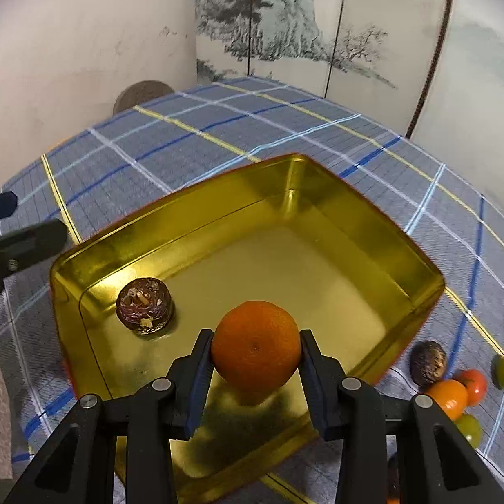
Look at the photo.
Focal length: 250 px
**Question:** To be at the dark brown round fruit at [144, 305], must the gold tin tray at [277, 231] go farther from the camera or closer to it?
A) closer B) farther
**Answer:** A

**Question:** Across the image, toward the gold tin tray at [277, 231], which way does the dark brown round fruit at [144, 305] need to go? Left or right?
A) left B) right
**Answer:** B

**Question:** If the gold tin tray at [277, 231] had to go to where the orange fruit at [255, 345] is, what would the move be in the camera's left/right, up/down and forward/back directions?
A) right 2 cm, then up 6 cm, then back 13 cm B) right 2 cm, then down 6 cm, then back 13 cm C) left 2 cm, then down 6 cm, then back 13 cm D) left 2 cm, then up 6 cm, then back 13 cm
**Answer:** C

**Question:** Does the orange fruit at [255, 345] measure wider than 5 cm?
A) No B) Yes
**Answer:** A

